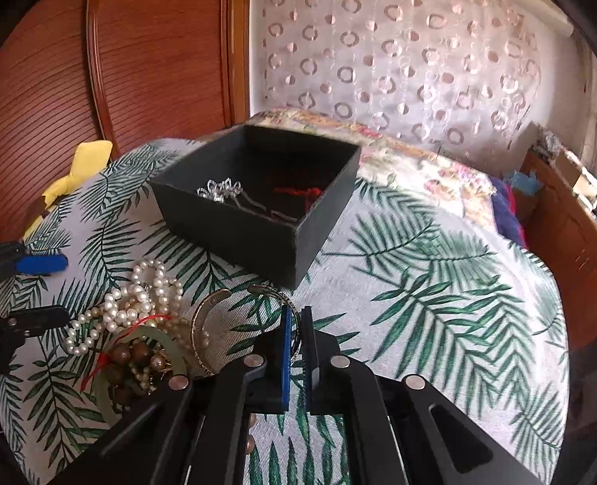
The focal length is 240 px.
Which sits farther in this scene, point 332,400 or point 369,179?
point 369,179

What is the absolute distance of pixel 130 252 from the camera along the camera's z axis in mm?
177

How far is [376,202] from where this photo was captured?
23.3cm

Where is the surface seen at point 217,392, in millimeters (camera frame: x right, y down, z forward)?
(-24, 45, 59)

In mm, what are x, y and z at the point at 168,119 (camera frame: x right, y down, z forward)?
(-566, -550, 846)

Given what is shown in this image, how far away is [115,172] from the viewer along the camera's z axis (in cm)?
29.0

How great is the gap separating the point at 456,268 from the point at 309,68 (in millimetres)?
2063

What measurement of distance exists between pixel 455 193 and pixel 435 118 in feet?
3.515

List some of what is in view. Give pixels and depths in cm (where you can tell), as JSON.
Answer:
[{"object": "matt black box", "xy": [235, 229], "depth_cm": 14.0}, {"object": "dull metal cuff bangle", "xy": [199, 322]}]

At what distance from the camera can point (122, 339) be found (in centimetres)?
10.5

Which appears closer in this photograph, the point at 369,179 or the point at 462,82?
the point at 369,179

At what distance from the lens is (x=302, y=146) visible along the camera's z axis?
0.216 meters

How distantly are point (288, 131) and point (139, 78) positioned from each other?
89.1 cm

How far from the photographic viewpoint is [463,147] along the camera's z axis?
1.472 meters

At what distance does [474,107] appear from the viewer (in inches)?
48.16

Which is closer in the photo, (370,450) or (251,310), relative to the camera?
(370,450)

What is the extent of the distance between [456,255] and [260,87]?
2298 millimetres

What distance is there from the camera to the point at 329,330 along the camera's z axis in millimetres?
139
